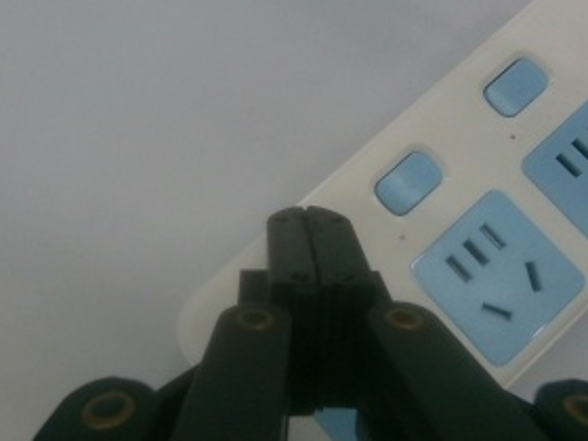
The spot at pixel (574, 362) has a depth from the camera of 0.151 m.
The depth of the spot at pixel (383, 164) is 0.126 m.
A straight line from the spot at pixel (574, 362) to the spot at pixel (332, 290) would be 0.115 m long.
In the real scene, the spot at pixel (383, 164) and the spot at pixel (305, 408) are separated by 0.070 m, point to point.
